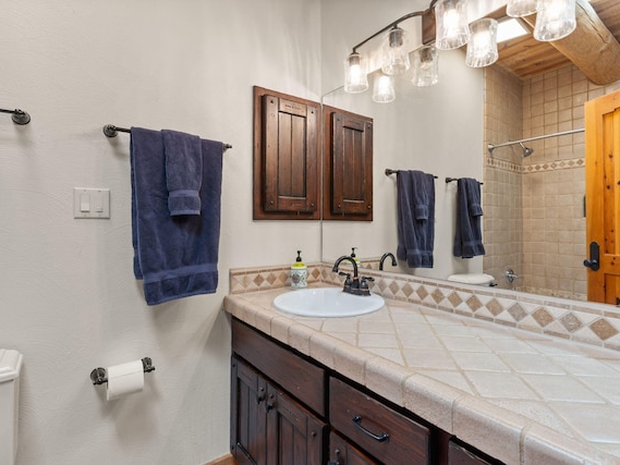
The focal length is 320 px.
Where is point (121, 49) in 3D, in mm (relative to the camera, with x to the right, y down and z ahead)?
(-732, -711, 1271)

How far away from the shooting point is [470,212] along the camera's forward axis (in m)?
1.17

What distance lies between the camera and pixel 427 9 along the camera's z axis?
1327mm

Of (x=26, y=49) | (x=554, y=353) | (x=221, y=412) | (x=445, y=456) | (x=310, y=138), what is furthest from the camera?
(x=310, y=138)

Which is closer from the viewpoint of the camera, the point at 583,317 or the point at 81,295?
the point at 583,317

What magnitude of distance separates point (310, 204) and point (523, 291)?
1089 mm

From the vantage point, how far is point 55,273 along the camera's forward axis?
3.79 ft

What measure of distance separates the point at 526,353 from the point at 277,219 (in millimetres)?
1190

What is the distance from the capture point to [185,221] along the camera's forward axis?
1290 mm

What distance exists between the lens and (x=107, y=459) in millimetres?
1252

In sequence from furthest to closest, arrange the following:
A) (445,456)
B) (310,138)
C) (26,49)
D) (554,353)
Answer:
(310,138)
(26,49)
(554,353)
(445,456)

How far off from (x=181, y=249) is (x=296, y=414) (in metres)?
0.73

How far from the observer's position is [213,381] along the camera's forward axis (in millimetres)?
1488

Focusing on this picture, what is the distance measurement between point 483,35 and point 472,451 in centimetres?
125

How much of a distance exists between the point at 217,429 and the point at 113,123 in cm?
139

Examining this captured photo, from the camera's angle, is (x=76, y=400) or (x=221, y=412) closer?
(x=76, y=400)

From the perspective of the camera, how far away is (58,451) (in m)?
1.17

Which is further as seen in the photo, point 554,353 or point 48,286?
point 48,286

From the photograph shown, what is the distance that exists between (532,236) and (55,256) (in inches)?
63.2

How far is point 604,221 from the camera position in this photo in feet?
2.83

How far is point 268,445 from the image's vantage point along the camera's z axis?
119cm

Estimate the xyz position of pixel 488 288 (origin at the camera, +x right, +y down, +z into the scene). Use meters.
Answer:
(0.60, 0.19, 1.07)

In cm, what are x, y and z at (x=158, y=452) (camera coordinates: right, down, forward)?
(-63, 92, 136)
